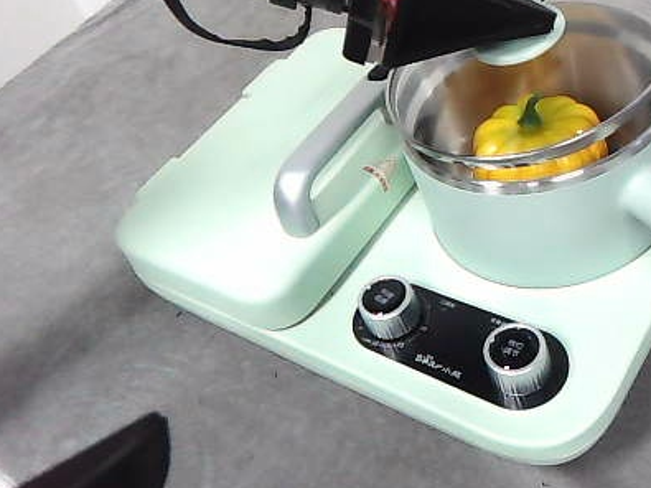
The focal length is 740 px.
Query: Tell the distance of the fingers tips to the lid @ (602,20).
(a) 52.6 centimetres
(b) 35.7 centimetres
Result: (b) 35.7 centimetres
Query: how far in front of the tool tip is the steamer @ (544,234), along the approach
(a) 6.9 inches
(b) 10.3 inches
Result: (b) 10.3 inches
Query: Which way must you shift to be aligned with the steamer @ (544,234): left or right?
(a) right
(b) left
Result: (a) right
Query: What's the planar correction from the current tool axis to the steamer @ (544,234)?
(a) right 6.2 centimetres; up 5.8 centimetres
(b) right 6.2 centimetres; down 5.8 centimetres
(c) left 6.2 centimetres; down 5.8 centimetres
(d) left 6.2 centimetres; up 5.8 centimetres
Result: (b) right 6.2 centimetres; down 5.8 centimetres
